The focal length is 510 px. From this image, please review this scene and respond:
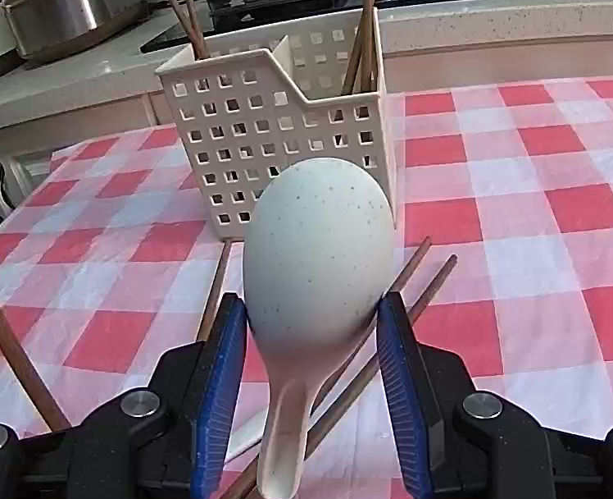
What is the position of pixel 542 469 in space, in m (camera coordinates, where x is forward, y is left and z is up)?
(0.065, -0.035, -0.034)

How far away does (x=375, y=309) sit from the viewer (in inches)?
4.69

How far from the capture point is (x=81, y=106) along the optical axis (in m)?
0.645

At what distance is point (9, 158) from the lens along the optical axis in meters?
0.754

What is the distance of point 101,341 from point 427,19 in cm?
45.6

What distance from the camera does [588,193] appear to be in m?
0.344

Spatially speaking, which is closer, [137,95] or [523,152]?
[523,152]

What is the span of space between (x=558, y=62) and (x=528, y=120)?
128 millimetres

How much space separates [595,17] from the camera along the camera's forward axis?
18.16 inches

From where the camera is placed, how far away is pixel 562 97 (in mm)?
484

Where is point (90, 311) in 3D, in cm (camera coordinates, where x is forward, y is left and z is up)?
(36.0, 16.4, -5.0)

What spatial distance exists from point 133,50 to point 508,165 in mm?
578

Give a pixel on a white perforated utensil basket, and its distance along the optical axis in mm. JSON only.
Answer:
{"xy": [284, 129], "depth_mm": 327}

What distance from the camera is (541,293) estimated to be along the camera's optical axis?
0.281m

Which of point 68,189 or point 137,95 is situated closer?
point 68,189

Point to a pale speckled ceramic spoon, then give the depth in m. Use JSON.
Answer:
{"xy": [319, 252], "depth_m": 0.109}

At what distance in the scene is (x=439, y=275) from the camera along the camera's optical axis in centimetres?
31.2

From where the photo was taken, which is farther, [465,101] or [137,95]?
[137,95]

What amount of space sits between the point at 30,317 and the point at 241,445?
0.762ft
